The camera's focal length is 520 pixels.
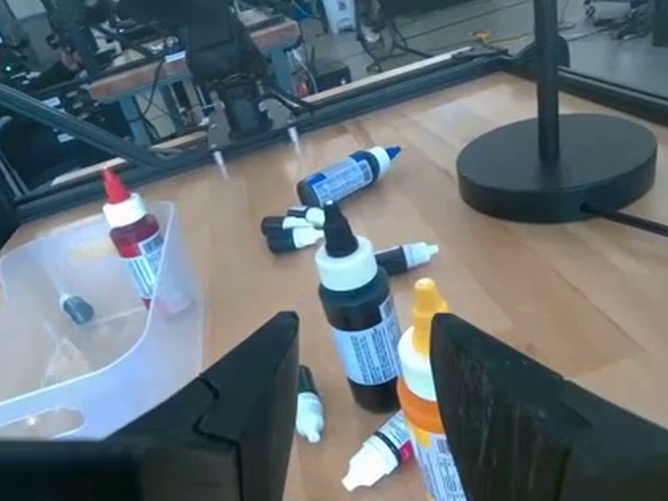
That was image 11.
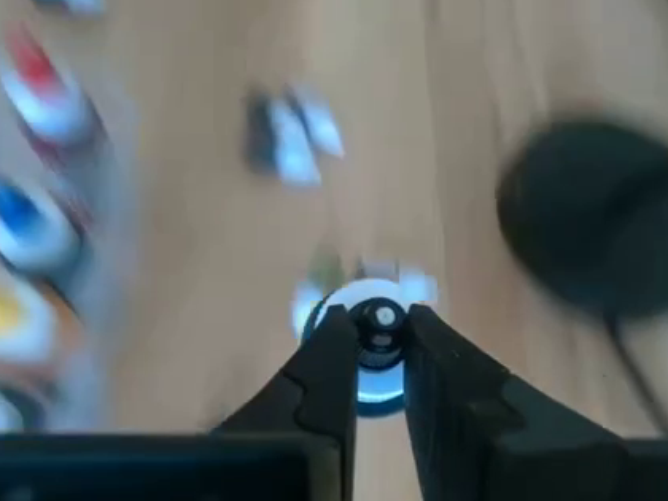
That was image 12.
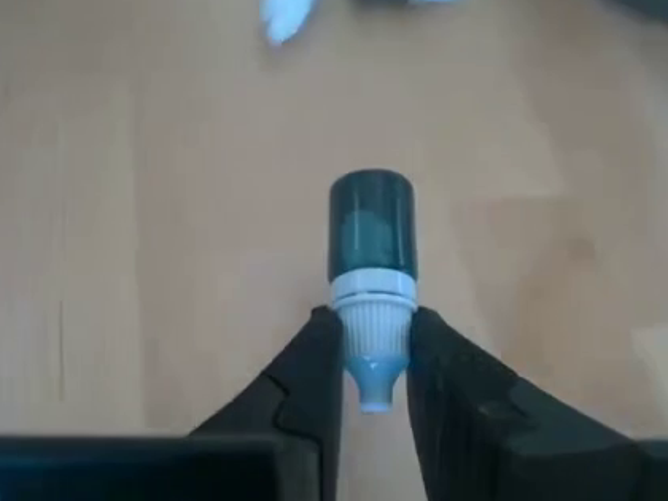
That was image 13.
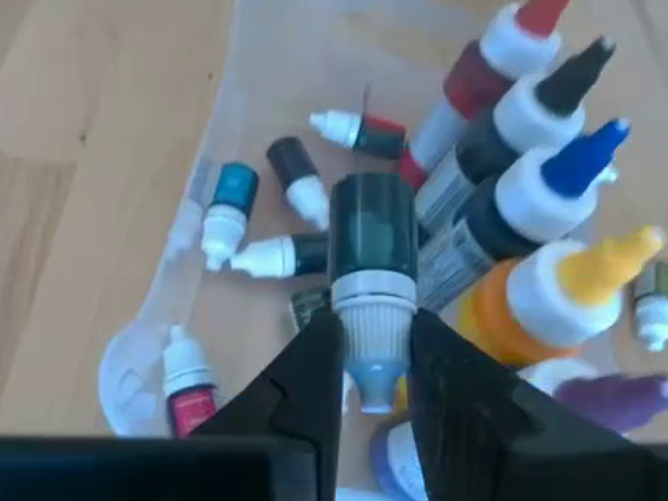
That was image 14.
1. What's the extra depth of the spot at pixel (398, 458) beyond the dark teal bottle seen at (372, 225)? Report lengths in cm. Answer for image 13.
2.3
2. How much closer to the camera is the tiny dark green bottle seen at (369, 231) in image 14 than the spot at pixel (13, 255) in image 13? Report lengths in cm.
2.5
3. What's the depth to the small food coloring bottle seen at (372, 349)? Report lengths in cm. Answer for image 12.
10.3
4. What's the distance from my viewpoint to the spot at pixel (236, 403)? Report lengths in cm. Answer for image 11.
6.7
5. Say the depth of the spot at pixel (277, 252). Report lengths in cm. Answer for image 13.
14.3
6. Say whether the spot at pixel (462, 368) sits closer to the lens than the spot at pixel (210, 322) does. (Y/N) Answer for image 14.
Y
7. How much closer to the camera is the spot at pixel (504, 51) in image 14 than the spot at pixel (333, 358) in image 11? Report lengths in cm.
12.8
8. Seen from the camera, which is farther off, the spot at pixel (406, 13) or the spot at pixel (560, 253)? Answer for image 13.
spot at pixel (406, 13)
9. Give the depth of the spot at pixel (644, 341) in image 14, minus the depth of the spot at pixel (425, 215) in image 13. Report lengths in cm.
10.6
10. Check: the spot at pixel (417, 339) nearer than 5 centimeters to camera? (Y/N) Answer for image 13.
N
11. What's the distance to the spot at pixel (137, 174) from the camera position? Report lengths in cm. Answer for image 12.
31.7
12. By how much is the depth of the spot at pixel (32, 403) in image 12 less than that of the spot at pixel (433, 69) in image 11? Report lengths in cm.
57.6
